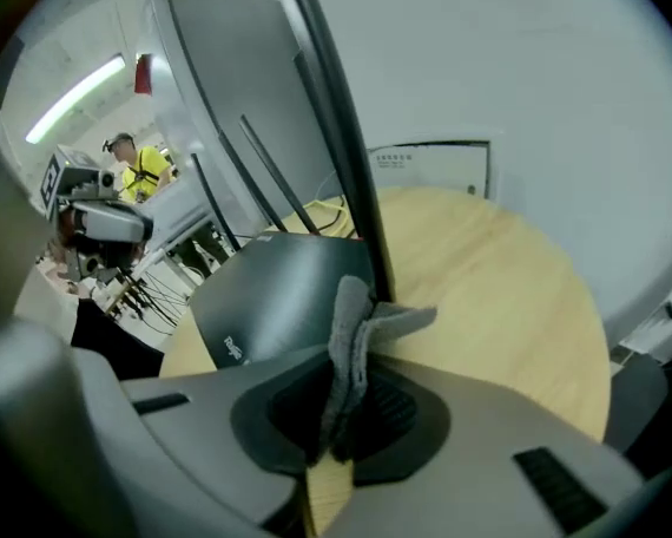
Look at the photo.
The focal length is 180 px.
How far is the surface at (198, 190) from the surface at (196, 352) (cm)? About 66.4 centimeters, straight-line.
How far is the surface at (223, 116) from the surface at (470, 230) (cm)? About 58.6 centimeters, straight-line.
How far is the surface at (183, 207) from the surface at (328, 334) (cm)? About 107.8 centimeters, straight-line.
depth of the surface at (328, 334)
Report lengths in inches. About 4.5 inches from the camera.
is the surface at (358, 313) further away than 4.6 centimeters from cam yep
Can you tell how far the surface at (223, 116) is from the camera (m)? It's roughly 0.315 meters from the lens.
